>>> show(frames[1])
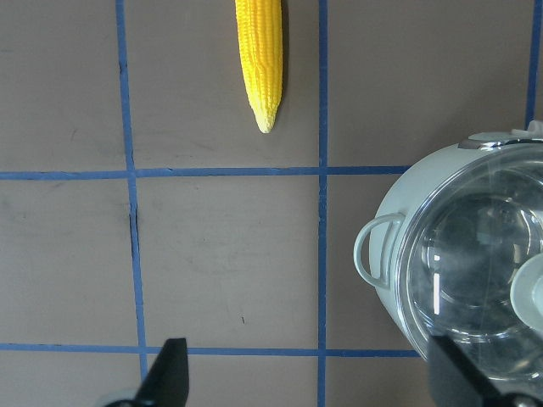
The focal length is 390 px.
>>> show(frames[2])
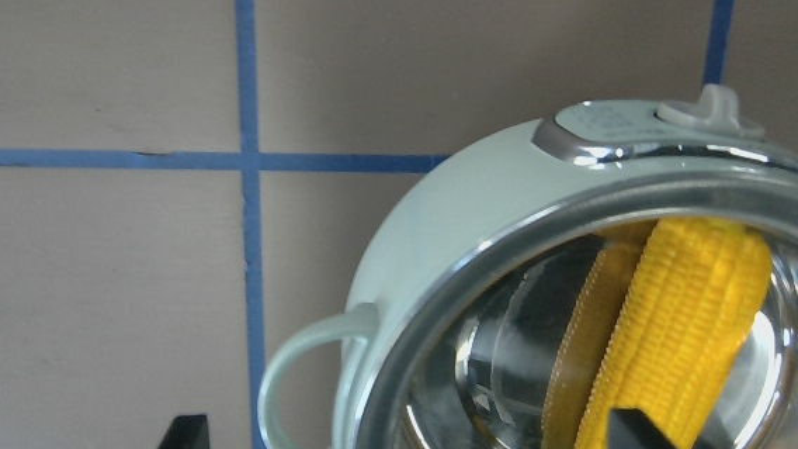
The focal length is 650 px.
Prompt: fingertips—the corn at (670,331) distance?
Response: It's 6 in.

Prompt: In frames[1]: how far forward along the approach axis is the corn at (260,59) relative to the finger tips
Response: Roughly 11 in ahead of the tips.

